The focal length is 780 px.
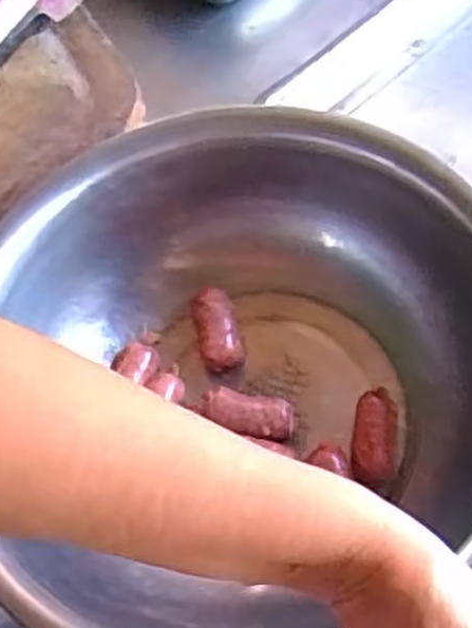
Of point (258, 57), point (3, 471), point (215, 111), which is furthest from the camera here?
point (258, 57)

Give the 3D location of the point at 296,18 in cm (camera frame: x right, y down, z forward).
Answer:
(6.0, -28.1, 75.7)

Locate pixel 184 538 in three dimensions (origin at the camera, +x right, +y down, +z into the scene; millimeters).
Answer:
(-20, 91, 313)

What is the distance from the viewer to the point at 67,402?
0.310 m

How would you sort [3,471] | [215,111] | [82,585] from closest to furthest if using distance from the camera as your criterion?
[3,471] → [82,585] → [215,111]

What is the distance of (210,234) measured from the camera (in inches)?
23.76

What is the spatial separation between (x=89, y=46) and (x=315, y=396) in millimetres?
327

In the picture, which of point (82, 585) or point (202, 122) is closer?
point (82, 585)

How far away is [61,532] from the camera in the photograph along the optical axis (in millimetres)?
316

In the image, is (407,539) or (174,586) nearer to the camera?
(407,539)

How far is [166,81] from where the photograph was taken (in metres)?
0.740

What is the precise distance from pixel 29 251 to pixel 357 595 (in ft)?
1.119

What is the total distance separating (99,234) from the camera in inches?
23.01

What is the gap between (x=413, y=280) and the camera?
564 millimetres

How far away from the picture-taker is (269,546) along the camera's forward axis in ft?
1.030

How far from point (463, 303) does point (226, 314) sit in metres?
0.177

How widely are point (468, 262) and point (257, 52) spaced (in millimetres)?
336

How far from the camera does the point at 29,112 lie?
0.621 meters

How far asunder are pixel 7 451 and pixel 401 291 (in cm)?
35.1

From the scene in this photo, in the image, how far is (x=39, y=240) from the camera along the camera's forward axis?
55.3 cm

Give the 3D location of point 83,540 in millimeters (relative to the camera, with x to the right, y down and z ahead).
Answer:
(-60, 92, 317)

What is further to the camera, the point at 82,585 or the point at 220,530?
the point at 82,585
